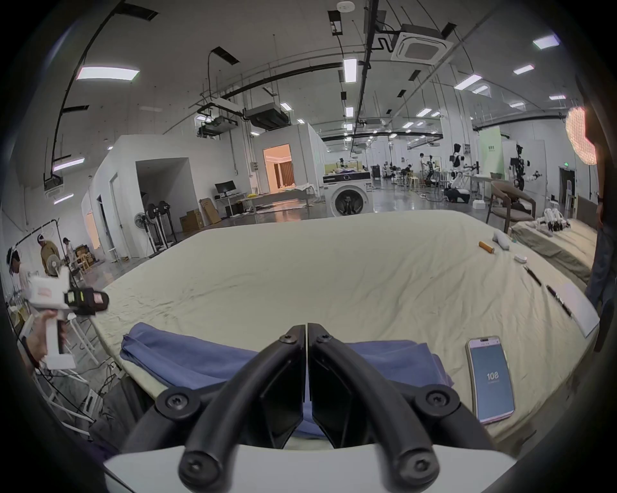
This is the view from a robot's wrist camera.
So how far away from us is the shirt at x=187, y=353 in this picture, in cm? 27.4
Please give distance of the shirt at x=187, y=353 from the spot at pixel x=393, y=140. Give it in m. 9.191
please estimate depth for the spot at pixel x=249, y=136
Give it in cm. 622.1
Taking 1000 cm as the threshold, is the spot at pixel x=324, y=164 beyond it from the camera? no
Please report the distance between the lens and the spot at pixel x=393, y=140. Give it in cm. 680.8
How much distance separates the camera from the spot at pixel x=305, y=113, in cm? 759.6
